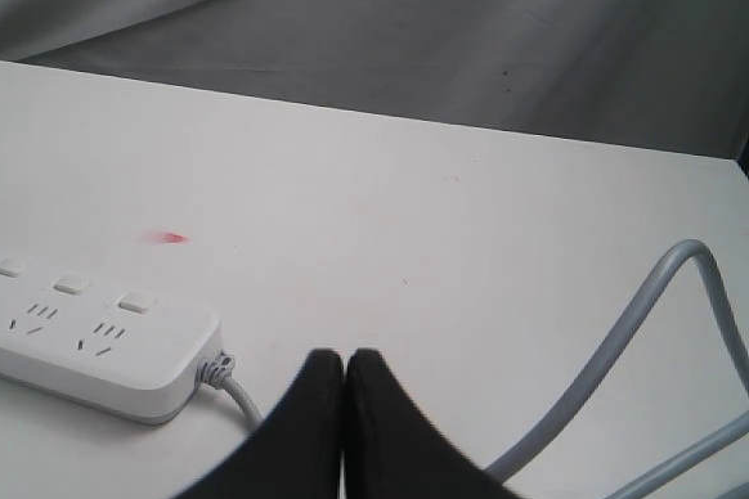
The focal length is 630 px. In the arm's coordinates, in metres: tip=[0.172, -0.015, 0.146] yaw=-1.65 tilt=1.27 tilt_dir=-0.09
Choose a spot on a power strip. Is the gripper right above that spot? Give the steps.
Power strip: at (107, 346)
Spot straight below the gripper: below the picture
Error right in the picture ~ -0.111 m
Error up in the picture ~ 0.158 m
Picture right, in the arm's axes = (cos(yaw), sin(yaw)) = (cos(-1.65), sin(-1.65)) = (-0.079, -0.997)
Picture up, in the arm's axes = (-sin(yaw), cos(yaw)) = (0.997, -0.079)
Move = error right * picture right + error up * picture up = -0.111 * (-0.079, -0.997) + 0.158 * (0.997, -0.079) = (0.166, 0.098) m
New position = tip + move = (0.172, -0.015) + (0.166, 0.098) = (0.338, 0.083) m
Distance to move = sqrt(0.166**2 + 0.098**2) = 0.193 m
Lined up (within 0.02 m)? 0.193 >= 0.02, so no
